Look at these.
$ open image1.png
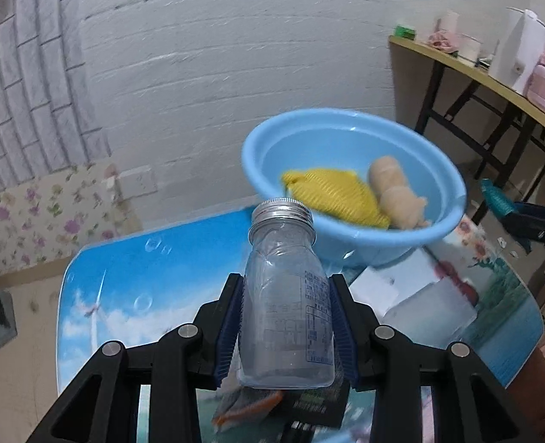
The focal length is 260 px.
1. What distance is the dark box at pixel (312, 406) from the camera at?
The distance from the camera to the dark box at pixel (312, 406) comes out to 16.0 centimetres.
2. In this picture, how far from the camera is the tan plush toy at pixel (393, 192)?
The depth of the tan plush toy at pixel (393, 192) is 24.4 centimetres.
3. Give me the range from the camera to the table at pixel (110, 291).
Along the camera's viewing axis, the table at pixel (110, 291) is 25.2 centimetres out.
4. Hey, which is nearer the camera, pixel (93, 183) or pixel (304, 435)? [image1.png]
Out of pixel (93, 183) and pixel (304, 435), closest to the camera is pixel (304, 435).
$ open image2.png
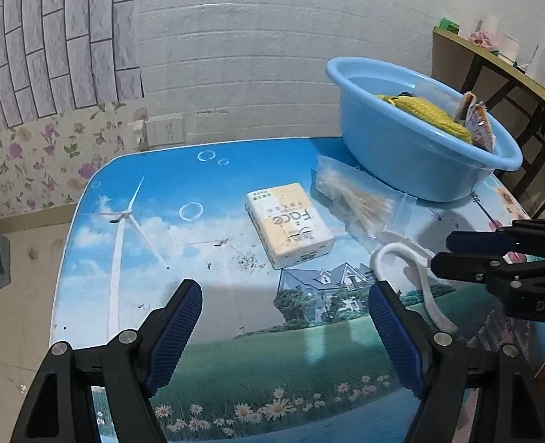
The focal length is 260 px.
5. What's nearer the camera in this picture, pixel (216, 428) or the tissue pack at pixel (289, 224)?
Out of pixel (216, 428) and the tissue pack at pixel (289, 224), closest to the camera is pixel (216, 428).
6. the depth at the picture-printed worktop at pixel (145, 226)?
The camera is separated from the picture-printed worktop at pixel (145, 226) by 20.5 centimetres.
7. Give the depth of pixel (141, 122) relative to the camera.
The distance between the lens and pixel (141, 122) is 63.5 centimetres.
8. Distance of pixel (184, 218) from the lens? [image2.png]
The range from the camera to pixel (184, 218) is 21.4 centimetres.
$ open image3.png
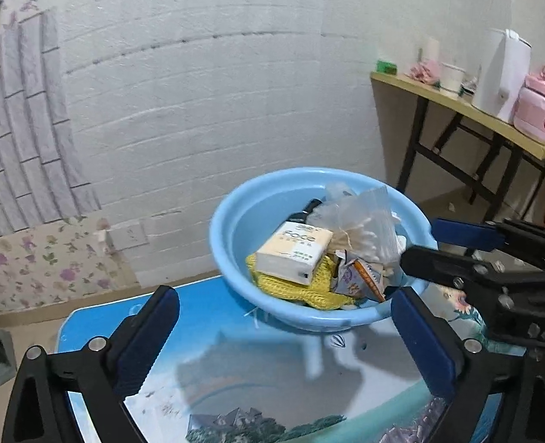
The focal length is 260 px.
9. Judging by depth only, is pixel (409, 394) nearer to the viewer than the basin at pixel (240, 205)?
yes
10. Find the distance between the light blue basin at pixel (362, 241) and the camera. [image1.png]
The distance from the camera to the light blue basin at pixel (362, 241) is 18.7 centimetres.
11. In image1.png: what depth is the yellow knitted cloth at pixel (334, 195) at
The z-distance from the camera to the yellow knitted cloth at pixel (334, 195) is 20.5 centimetres.
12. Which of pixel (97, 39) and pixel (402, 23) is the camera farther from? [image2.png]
Comparing pixel (97, 39) with pixel (402, 23), the object at greater depth is pixel (402, 23).
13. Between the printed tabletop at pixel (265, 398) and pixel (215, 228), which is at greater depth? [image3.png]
Checking the printed tabletop at pixel (265, 398) against pixel (215, 228), the farther from the camera turns out to be pixel (215, 228).
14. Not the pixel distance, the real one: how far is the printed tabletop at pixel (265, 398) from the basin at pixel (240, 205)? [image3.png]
The printed tabletop at pixel (265, 398) and the basin at pixel (240, 205) are 22.8 centimetres apart.
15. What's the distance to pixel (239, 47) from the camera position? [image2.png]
Pixel (239, 47) sits 56.3 centimetres from the camera.
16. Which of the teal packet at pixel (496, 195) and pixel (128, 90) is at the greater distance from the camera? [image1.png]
Depth comparison of the teal packet at pixel (496, 195) and pixel (128, 90): the farther is pixel (128, 90).
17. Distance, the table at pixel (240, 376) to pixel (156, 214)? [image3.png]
From the table at pixel (240, 376) to pixel (156, 214) it is 62.1 centimetres.
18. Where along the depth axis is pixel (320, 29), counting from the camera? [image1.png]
From where the picture was taken, pixel (320, 29) is about 57.7 centimetres away.
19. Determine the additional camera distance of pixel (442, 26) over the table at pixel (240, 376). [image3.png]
Measured from the camera, pixel (442, 26) sits behind the table at pixel (240, 376) by 41.7 centimetres.
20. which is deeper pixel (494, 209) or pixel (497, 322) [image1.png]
Between pixel (494, 209) and pixel (497, 322), the more distant from the lens is pixel (497, 322).
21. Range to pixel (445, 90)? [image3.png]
Pixel (445, 90) appears at a camera distance of 51.1 centimetres.
